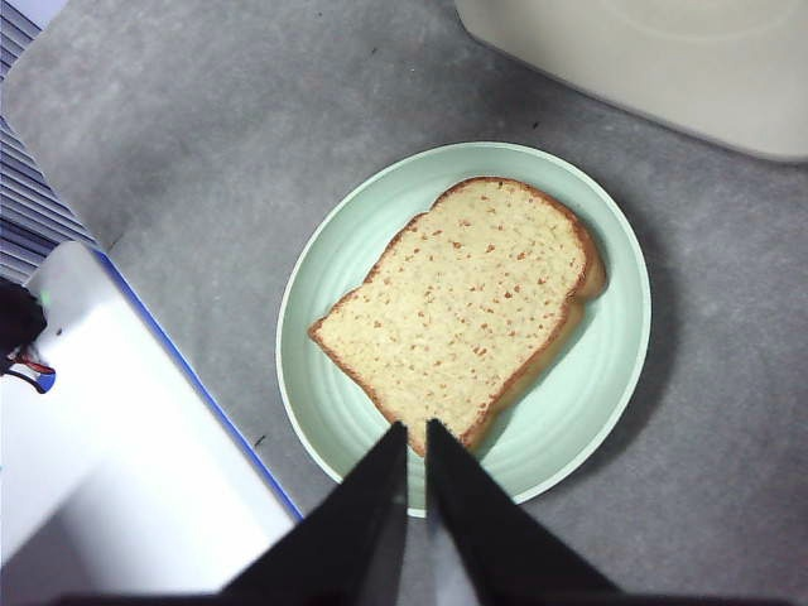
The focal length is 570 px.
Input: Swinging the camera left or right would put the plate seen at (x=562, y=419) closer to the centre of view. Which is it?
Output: right
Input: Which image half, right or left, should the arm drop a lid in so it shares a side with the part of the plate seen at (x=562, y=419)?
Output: right
